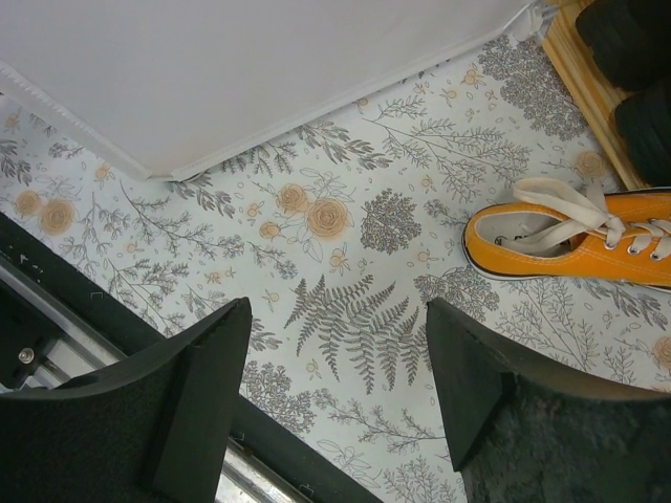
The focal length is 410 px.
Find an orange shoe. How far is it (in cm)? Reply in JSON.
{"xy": [560, 233], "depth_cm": 31.2}
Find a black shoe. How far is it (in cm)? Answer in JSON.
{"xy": [627, 31], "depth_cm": 32.7}
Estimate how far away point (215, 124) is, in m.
0.34
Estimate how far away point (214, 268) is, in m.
0.40
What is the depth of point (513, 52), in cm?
40.8
